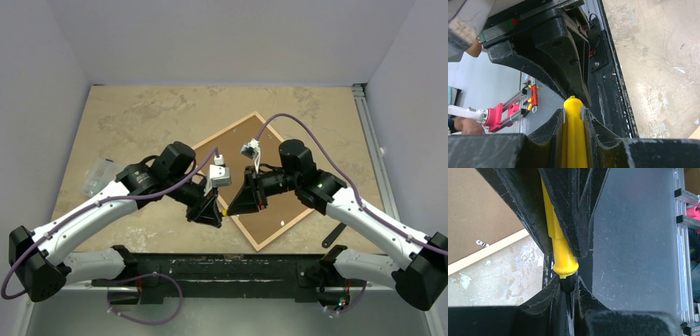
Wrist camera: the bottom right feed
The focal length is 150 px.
Question: Is the metal clip at (481, 243) positioned less than 20 inches from the arm's fingertips?
a: No b: Yes
Answer: b

